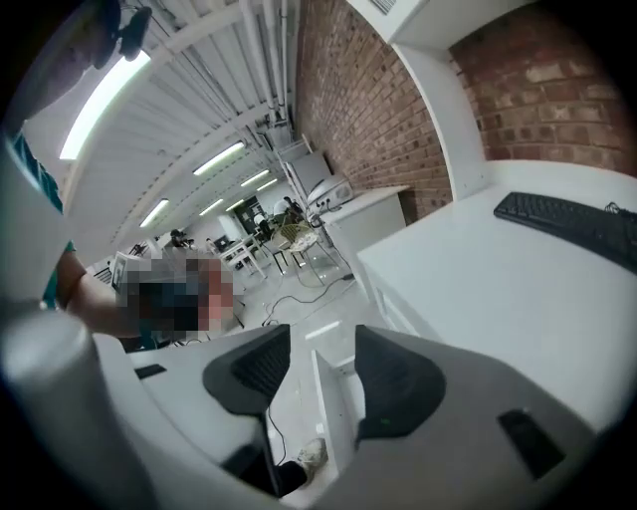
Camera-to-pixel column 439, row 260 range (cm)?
around 22.3 cm
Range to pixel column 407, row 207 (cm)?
around 103.1 cm
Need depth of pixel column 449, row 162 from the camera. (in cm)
around 30.4 cm
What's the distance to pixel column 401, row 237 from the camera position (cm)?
around 33.8 cm
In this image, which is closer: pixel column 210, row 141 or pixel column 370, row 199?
pixel column 370, row 199
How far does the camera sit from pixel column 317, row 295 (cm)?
around 162.9 cm
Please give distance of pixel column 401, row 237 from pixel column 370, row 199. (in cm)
around 70.8 cm
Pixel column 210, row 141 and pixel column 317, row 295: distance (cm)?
around 321.2 cm
